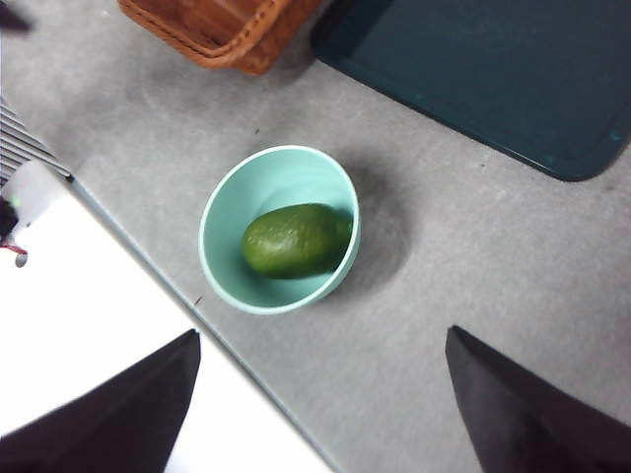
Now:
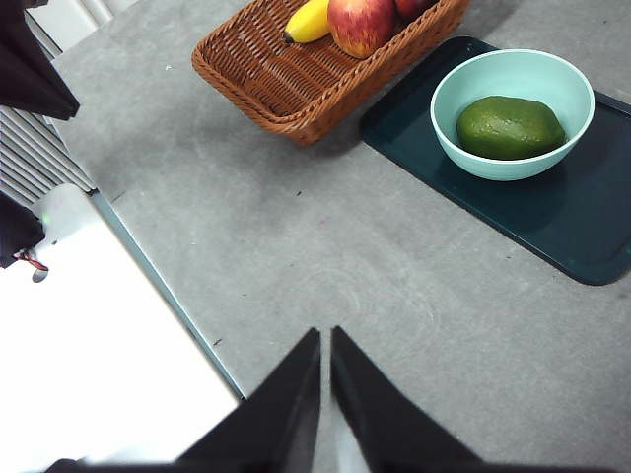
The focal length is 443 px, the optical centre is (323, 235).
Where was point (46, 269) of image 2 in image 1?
[26, 253]
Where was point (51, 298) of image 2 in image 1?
[37, 279]
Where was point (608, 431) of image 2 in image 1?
[599, 336]
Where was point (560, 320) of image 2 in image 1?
[541, 226]
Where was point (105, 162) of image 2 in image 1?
[60, 132]
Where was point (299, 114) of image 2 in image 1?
[234, 42]
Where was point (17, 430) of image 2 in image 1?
[31, 409]
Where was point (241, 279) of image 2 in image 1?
hidden
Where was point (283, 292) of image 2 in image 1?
hidden
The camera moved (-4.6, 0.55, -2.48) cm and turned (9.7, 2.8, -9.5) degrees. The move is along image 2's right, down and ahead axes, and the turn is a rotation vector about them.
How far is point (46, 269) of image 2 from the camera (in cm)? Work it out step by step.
Match in image 1: (26, 253)
Lens distortion: small
Corrected for the turn = (26, 253) rotated by (-9.7, -2.8, 9.5) degrees = (-15, 277)
Shift in x = -15 - 46 = -61 px
Pixels from centre = -15 - 323 = -338 px
Depth = (focal length * move right - pixels from centre * move ahead) / shift = (443 * (-4.6) - (-338) * (-2.48)) / (-61) = (-2037.8 - 838.24) / (-61) = -2876.04 / (-61) = 47.1 cm
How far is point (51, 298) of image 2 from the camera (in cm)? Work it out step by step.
Match in image 1: (37, 279)
Lens distortion: small
Corrected for the turn = (37, 279) rotated by (-9.7, -2.8, 9.5) degrees = (-12, 306)
Shift in x = -12 - 51 = -63 px
Pixels from centre = -12 - 323 = -335 px
Depth = (focal length * move right - pixels from centre * move ahead) / shift = (443 * (-4.6) - (-335) * (-2.48)) / (-63) = (-2037.8 - 830.8) / (-63) = -2868.6 / (-63) = 45.5 cm
